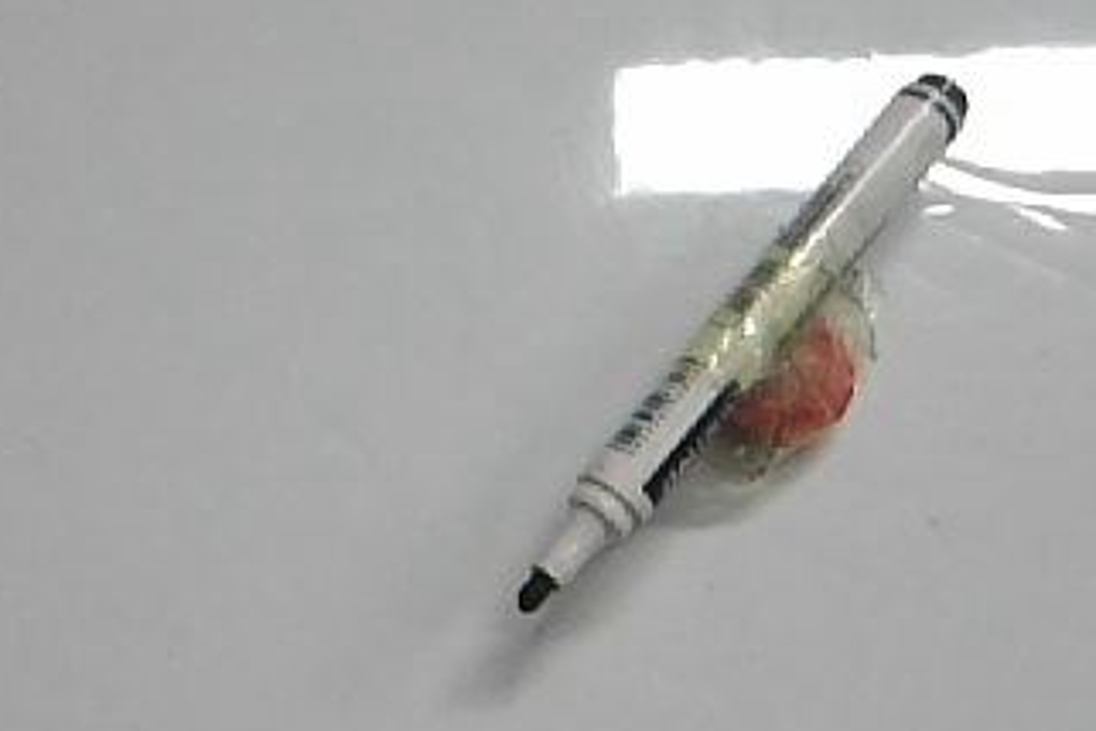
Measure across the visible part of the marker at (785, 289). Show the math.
Real size ≈ 13.4 cm
Edges: (520, 607), (956, 85)
Apparent size = √((956 - 520)² + (607 - 85)²) = 680 px
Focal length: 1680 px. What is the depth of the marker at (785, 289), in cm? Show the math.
Depth = focal length × real size / apparent size = 1680 × 13.4 / 680 = 33.1 cm
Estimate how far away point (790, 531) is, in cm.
32.6
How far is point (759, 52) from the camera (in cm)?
35.6
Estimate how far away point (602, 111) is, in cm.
35.1
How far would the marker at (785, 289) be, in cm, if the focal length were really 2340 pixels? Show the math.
Depth = focal length × real size / apparent size = 2340 × 13.4 / 680 = 46.1 cm
